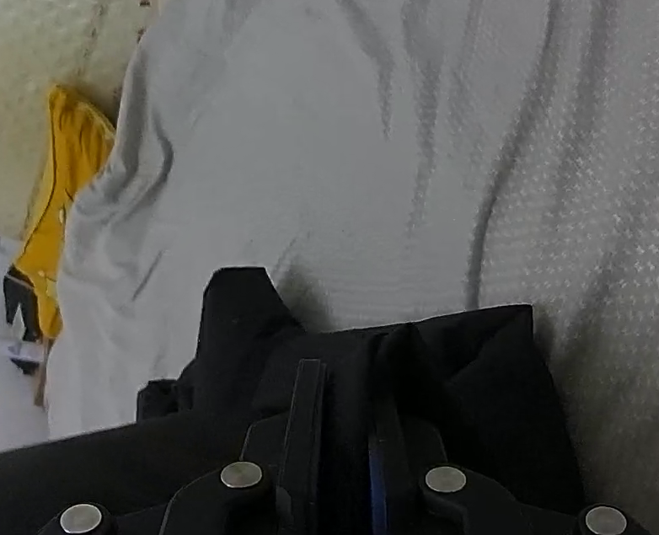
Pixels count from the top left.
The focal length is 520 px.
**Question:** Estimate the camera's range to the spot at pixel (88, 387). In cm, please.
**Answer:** 72.1 cm

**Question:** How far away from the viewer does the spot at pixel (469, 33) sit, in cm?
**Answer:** 25.6 cm

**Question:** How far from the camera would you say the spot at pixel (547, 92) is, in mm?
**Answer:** 211 mm

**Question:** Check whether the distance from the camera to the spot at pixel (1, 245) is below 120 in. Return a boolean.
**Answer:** true

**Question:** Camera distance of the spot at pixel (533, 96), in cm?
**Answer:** 21.7 cm

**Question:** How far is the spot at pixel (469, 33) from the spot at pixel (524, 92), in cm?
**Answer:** 5.9 cm

